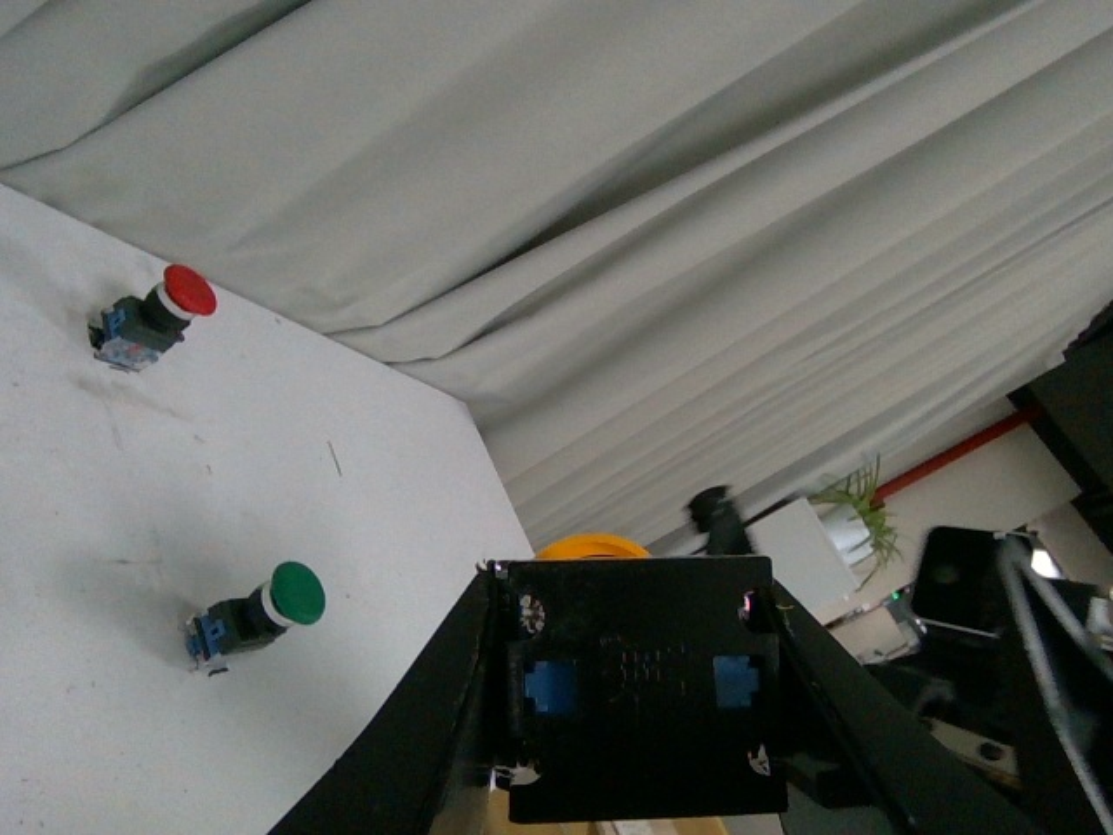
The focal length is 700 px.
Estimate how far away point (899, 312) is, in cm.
124.2
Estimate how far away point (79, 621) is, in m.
0.34
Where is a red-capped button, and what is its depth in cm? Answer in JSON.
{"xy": [186, 287], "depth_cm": 44.4}
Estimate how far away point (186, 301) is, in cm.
44.0
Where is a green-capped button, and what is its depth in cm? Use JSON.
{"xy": [296, 587], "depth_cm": 39.3}
